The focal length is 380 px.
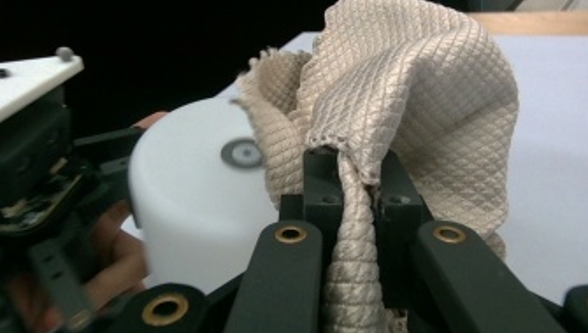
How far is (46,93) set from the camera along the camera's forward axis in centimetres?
16.3

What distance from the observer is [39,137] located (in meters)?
0.156

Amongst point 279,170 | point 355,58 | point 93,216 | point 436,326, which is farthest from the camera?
point 93,216

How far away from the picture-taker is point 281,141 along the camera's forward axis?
0.359ft

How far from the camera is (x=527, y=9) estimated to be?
166.8 centimetres

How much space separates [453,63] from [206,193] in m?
0.095

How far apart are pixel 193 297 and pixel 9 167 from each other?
0.126 meters

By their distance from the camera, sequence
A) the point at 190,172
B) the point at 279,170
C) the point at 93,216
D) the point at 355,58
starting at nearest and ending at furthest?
the point at 279,170
the point at 355,58
the point at 190,172
the point at 93,216

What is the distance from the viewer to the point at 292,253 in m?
0.067

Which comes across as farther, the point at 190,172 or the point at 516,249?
the point at 516,249

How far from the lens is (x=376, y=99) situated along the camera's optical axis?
0.089 meters

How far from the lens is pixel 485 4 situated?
1400 mm

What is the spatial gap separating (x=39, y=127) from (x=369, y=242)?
0.473ft

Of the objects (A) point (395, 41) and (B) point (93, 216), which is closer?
(A) point (395, 41)

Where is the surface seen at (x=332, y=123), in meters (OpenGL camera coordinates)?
(0.010, 0.011, -0.094)

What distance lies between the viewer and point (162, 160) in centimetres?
15.6

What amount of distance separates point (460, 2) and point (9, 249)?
1.488 m

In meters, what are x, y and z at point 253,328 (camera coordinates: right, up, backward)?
(-0.005, -0.022, -0.052)

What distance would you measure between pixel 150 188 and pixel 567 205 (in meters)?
0.224

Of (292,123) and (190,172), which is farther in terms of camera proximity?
(190,172)

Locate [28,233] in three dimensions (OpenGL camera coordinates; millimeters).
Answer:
(-109, -28, -163)

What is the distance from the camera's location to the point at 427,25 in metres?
0.110

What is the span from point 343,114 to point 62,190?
145mm
